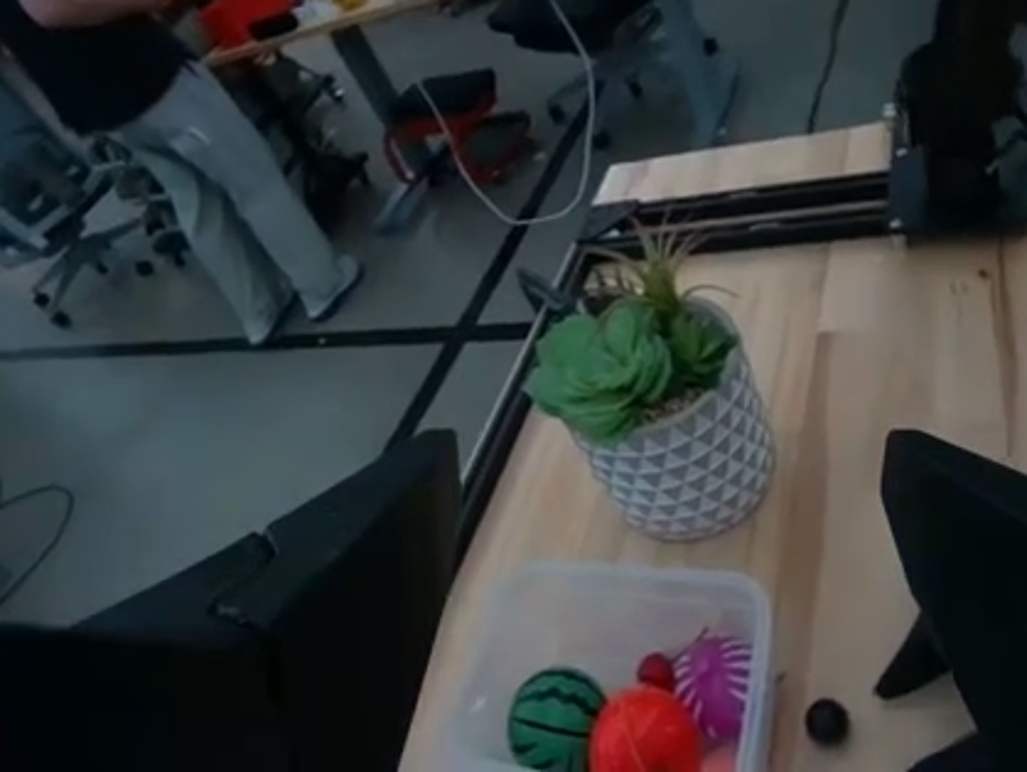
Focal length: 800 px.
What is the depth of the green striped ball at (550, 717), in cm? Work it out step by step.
Real size ≈ 4.8 cm
Edges: (511, 707), (591, 729)
Size in pixels = √((591 - 511)² + (729 - 707)²) = 83 px
Distance = focal length × real size / size in pixels = 800 × 4.8 / 83 = 46.3 cm
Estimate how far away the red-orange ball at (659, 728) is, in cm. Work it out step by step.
Real size ≈ 5.5 cm
Edges: (593, 728), (696, 728)
Size in pixels = 696 - 593 = 103 px
Distance = focal length × real size / size in pixels = 800 × 5.5 / 103 = 42.7 cm
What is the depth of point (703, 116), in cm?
264.4
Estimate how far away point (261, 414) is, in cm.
252.1
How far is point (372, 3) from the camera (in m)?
2.343
